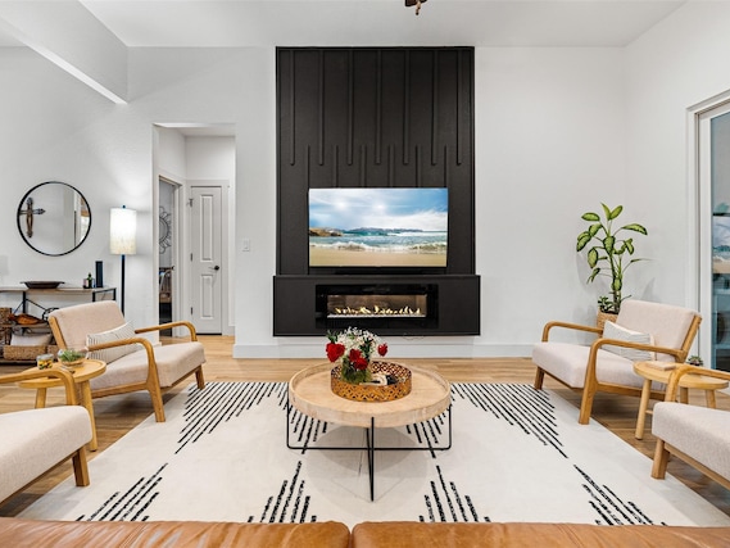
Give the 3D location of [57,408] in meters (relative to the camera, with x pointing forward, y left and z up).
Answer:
(1.98, 1.45, -0.64)

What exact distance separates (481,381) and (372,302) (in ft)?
4.85

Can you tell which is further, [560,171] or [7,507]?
[560,171]

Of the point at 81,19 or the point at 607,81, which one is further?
the point at 607,81

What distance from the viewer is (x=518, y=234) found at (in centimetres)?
493

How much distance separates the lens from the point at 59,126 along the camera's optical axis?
15.4ft

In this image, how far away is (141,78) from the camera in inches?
187

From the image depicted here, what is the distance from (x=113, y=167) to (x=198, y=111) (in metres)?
1.14

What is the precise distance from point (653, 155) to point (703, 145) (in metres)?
0.52

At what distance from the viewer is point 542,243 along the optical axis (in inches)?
195

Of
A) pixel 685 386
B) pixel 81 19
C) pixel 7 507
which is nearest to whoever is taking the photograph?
pixel 7 507

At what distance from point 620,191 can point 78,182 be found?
20.1ft

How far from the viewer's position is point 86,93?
470cm

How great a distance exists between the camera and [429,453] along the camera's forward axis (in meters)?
2.46

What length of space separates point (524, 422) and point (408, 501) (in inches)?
51.5

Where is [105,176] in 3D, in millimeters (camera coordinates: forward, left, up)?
(4734, 2918, 1097)

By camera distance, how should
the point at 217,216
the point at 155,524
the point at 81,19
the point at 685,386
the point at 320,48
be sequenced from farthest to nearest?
the point at 217,216
the point at 320,48
the point at 81,19
the point at 685,386
the point at 155,524

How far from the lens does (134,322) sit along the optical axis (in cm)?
482

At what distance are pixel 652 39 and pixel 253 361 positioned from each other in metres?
5.36

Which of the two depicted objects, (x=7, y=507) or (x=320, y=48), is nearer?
(x=7, y=507)

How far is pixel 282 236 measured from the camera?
4778 millimetres

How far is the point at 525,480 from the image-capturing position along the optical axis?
2.20 m

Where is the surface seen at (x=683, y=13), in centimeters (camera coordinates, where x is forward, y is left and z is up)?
(407, -295, 241)
